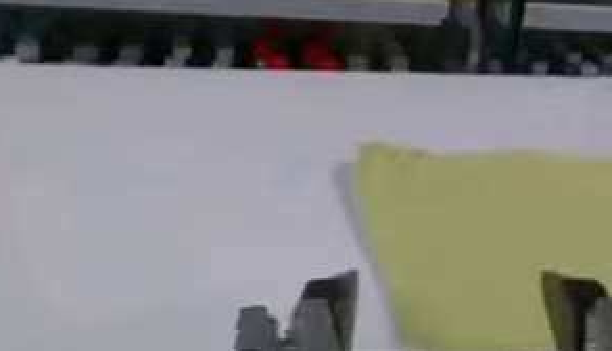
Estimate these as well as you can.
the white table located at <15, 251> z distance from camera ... 32.4 cm
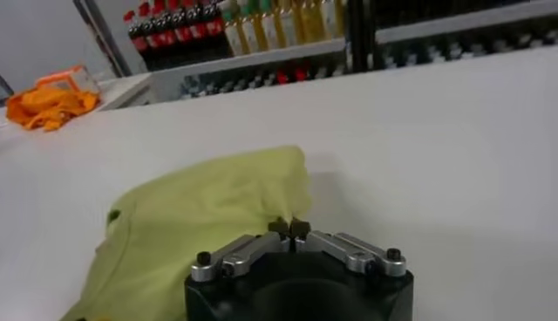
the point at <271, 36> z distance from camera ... 105.1 cm
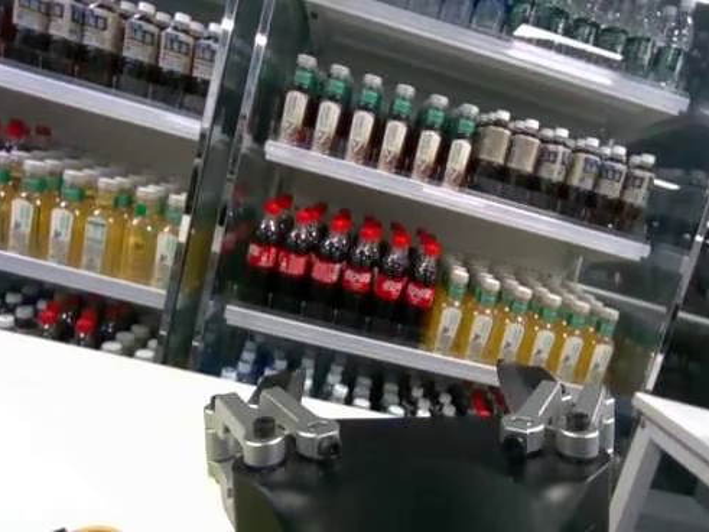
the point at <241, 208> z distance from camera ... 98.4 cm
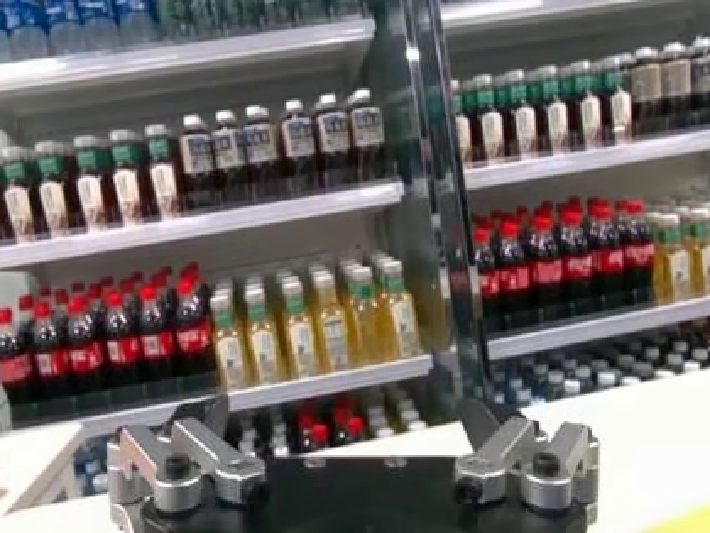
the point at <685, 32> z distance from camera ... 157.3 cm
